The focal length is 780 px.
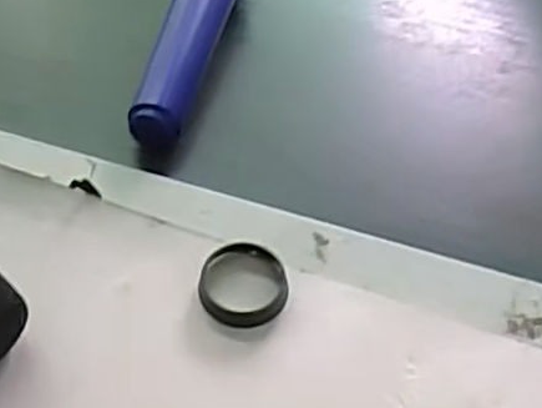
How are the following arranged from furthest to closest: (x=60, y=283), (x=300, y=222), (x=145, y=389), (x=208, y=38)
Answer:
(x=208, y=38), (x=300, y=222), (x=60, y=283), (x=145, y=389)

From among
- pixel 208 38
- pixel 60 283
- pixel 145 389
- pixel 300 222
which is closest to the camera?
pixel 145 389

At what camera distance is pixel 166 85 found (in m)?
0.457

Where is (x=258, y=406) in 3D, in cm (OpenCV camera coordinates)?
(-0.5, 8.8, 33.8)

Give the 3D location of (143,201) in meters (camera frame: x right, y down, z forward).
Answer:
(-0.069, -0.001, 0.420)

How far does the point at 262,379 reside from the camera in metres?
0.347

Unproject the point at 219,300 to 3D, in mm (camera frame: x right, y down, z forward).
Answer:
(-24, 46, 372)

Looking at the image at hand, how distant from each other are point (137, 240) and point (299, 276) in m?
0.086

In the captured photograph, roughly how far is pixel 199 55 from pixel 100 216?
5.23 inches

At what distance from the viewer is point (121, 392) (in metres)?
0.339

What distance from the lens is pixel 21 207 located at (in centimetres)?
40.7

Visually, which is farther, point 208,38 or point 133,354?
point 208,38

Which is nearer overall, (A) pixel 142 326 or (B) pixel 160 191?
(A) pixel 142 326

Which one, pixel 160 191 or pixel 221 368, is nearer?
pixel 221 368

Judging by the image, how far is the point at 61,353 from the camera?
35.1 cm

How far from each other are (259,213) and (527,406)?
0.163m

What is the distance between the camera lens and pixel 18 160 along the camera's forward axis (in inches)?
17.08

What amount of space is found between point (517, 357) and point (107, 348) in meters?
0.189

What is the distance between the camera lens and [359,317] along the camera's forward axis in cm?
37.0

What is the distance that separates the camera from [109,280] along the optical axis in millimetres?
382

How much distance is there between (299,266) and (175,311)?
0.070m

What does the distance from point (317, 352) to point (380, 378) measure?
30mm

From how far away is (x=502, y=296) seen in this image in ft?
1.282
